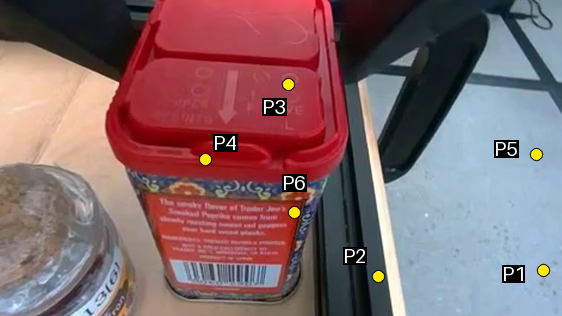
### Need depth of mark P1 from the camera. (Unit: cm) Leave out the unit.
112.1

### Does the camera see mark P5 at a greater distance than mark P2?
Yes

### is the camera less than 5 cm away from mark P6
No

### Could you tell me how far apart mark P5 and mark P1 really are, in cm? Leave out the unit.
46.0

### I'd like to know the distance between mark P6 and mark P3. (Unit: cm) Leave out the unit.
2.6

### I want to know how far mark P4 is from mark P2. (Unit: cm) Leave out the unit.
7.1

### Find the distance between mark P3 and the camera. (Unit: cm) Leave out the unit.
7.6

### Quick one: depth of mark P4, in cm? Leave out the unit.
6.7

